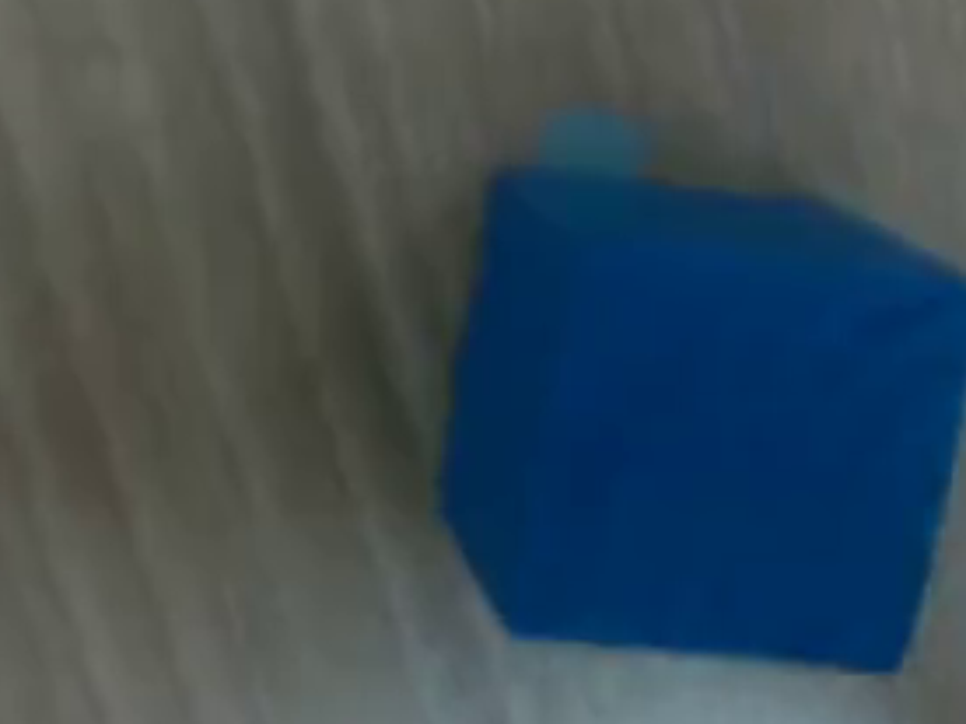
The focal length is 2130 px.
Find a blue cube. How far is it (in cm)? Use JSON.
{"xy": [712, 379], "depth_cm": 12.5}
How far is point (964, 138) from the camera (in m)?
0.150
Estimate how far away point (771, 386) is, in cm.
12.6
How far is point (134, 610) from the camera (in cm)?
15.4
